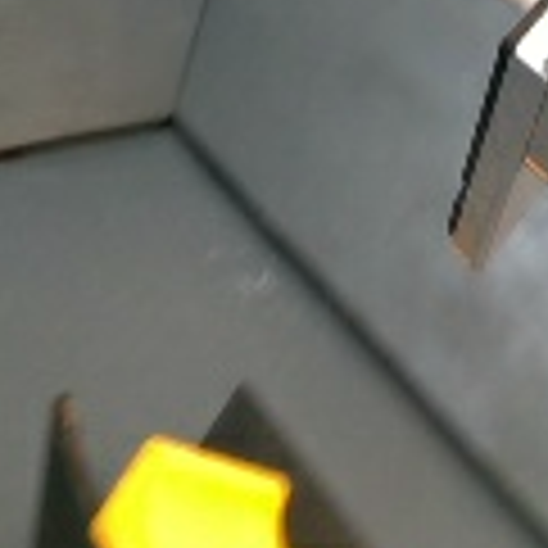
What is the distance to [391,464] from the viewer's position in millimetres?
380

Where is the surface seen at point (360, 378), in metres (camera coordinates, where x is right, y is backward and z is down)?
(0.050, -0.417, 0.044)

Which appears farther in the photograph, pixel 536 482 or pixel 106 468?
pixel 536 482

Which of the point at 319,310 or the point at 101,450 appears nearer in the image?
the point at 101,450

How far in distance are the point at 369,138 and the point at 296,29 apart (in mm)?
93

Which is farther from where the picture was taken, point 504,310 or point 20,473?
point 504,310

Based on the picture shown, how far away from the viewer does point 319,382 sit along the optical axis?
403mm

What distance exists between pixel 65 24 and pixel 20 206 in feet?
0.34

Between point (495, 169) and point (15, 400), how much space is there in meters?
0.27

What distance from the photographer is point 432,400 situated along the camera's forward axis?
40.7 cm

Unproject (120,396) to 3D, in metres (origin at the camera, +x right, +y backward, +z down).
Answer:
(-0.075, -0.350, 0.044)

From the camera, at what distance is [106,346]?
36.7 centimetres

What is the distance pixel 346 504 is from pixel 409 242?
0.14m

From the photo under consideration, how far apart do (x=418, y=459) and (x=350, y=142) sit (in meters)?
0.16

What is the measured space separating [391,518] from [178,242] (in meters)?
0.18

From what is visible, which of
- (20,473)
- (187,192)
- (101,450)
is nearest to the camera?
(20,473)

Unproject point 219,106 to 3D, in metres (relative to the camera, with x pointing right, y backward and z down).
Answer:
(-0.040, -0.511, -0.092)

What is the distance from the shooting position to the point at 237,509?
0.873 feet

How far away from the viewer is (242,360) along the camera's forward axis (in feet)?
1.29

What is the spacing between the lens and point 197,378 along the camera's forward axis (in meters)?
0.37

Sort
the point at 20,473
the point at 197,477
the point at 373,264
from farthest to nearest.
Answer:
the point at 373,264 > the point at 20,473 > the point at 197,477

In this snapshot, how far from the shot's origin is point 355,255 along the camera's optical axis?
445 millimetres

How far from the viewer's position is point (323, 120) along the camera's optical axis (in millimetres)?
482
